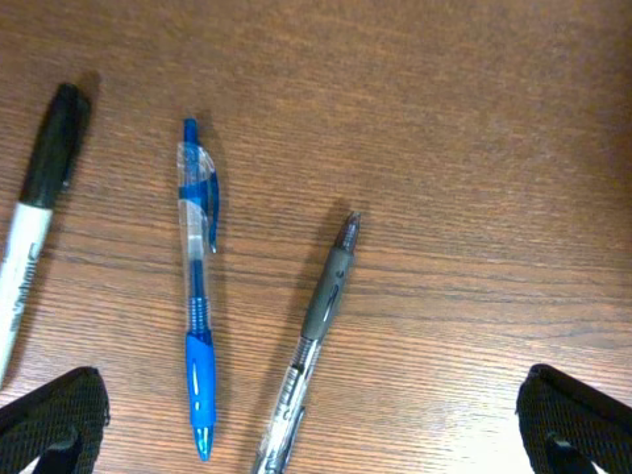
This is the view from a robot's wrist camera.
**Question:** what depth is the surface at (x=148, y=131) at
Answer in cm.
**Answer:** around 18.0 cm

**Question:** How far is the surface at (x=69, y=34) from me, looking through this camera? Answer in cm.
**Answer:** around 17.6 cm

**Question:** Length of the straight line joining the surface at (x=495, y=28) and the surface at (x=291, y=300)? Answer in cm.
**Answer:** around 15.1 cm

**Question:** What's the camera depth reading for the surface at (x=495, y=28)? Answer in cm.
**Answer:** around 18.8 cm

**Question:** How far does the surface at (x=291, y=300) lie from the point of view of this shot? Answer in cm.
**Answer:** around 18.8 cm

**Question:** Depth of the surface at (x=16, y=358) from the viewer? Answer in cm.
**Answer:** around 18.2 cm

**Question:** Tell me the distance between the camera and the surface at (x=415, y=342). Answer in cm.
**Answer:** around 19.3 cm

